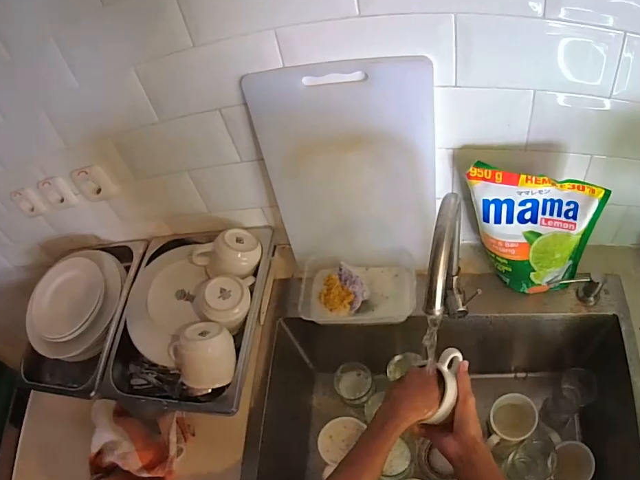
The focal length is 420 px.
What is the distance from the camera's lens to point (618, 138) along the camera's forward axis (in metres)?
0.464

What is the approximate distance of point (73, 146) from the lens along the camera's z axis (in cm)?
61.0

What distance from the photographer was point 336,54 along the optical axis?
46.5 cm

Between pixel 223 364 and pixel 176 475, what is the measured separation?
19.3cm

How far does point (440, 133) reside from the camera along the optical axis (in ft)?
1.716

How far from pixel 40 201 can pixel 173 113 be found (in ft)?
1.318

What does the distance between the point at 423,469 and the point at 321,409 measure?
0.230 meters

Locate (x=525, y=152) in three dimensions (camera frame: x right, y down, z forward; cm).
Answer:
(27.6, -13.0, 52.5)

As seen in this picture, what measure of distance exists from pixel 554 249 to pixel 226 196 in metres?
0.508

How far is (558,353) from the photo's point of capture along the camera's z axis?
71.4 cm

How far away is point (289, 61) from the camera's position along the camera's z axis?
1.571ft

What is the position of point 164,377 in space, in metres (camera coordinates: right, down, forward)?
(-0.255, 0.208, 0.619)

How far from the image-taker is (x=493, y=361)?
88.5 cm

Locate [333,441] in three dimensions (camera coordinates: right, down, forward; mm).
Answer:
(18, 329, 641)

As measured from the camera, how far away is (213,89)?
51.9 centimetres

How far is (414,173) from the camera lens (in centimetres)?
56.1
